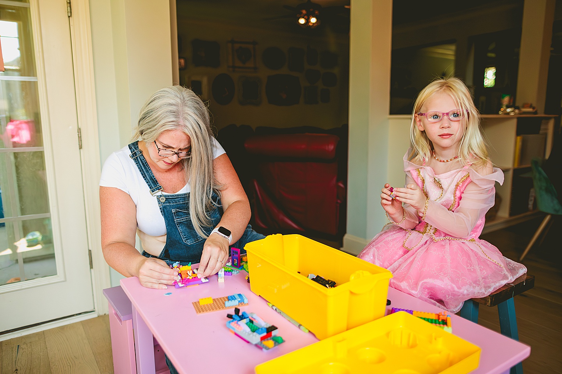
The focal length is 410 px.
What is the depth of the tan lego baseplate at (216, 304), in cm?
106.3
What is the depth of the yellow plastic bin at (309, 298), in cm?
96.2
